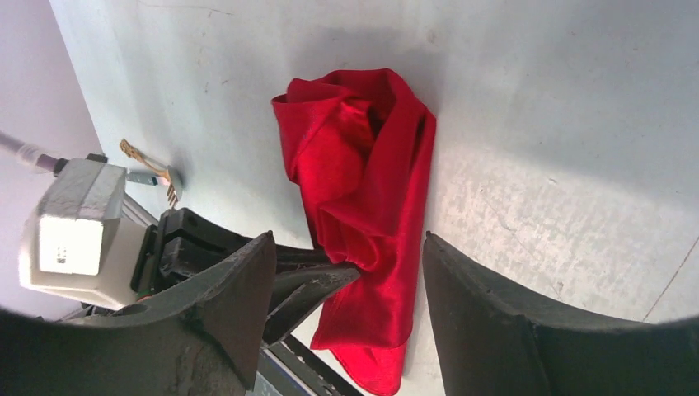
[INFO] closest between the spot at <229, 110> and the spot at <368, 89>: spot at <368, 89>
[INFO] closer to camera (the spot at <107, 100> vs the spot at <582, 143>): spot at <582, 143>
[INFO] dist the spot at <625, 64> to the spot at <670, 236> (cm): 6.7
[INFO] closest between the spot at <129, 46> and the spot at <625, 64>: spot at <625, 64>
